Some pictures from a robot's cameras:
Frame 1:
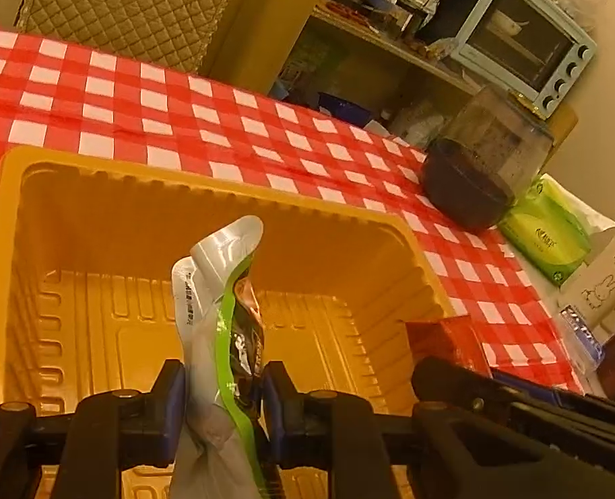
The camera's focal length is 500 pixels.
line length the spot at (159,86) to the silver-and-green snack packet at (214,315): 412 millimetres.
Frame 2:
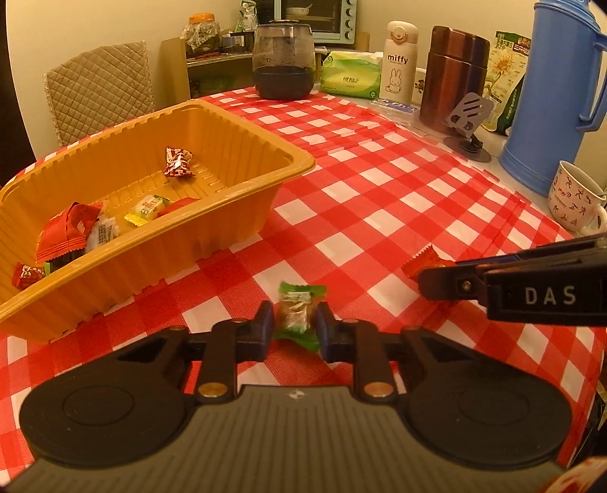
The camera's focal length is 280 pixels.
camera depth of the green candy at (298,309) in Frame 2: 143 millimetres.
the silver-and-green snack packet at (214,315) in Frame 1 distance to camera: 133 millimetres.
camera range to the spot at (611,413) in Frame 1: 184 millimetres.
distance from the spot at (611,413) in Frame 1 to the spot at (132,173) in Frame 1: 265 millimetres.
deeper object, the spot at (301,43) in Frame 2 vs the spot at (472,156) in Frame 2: The spot at (301,43) in Frame 2.
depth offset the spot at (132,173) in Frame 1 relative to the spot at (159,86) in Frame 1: -226 millimetres.
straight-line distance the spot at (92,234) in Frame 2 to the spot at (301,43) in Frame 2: 476 millimetres.
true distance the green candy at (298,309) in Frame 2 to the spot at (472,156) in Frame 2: 390 millimetres.
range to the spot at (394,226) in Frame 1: 357 millimetres.
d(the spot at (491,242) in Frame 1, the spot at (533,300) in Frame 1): 101 millimetres.
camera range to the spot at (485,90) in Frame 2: 494 millimetres.
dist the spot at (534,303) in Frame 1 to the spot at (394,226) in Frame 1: 292 millimetres.
